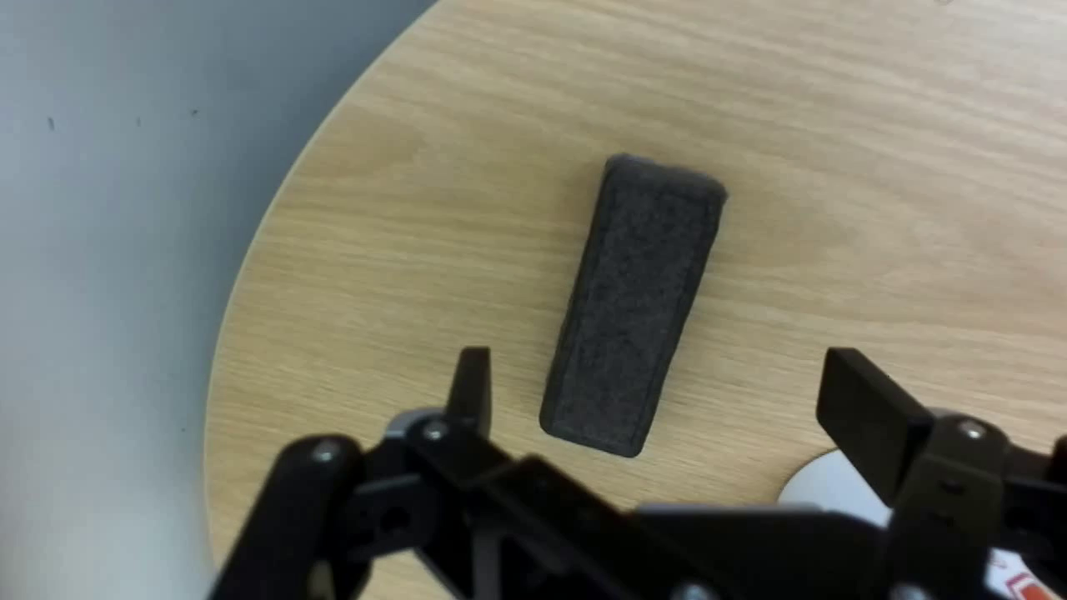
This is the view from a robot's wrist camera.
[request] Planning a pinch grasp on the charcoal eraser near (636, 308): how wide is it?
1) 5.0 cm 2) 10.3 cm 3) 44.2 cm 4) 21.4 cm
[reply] 1)
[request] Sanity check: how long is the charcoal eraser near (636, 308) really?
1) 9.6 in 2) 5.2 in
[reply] 2)
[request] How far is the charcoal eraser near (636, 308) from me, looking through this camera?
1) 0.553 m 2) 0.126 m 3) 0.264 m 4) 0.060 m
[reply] 3)
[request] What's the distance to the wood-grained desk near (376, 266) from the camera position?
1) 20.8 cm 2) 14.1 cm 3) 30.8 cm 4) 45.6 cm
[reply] 3)
